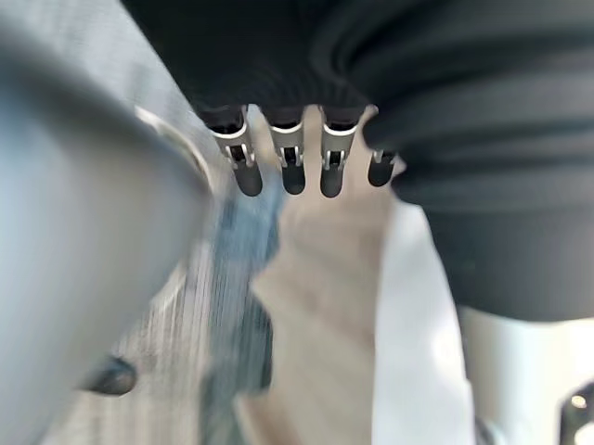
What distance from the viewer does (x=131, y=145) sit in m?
0.145

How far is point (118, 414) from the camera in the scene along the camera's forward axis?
53.8cm

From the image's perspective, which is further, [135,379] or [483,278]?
[135,379]

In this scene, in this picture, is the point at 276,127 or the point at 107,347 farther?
the point at 107,347

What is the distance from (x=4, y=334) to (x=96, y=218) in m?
0.054

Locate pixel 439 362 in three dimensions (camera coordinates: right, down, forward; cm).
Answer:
(7.0, 6.9, 14.6)

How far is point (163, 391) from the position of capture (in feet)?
1.858

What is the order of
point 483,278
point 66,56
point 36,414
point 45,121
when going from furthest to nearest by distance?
1. point 66,56
2. point 36,414
3. point 45,121
4. point 483,278

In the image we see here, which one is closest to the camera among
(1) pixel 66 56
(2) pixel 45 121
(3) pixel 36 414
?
(2) pixel 45 121

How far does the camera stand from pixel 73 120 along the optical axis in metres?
0.121

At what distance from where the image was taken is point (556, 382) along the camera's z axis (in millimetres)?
61

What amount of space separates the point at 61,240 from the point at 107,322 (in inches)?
2.27

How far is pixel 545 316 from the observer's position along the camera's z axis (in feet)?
0.196

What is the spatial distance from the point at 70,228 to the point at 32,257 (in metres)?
0.016

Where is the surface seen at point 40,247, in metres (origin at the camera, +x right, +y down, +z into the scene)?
(-0.103, 0.006, 0.109)

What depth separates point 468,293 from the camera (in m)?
0.069

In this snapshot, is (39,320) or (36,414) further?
(36,414)

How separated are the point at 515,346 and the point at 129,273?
0.168m

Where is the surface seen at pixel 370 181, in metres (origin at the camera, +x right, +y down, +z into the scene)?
(0.037, -0.028, 0.159)

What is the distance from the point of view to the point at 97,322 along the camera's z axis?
0.473ft

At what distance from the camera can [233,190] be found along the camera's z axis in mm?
598

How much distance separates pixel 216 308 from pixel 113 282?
482 millimetres

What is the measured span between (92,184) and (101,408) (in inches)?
23.89
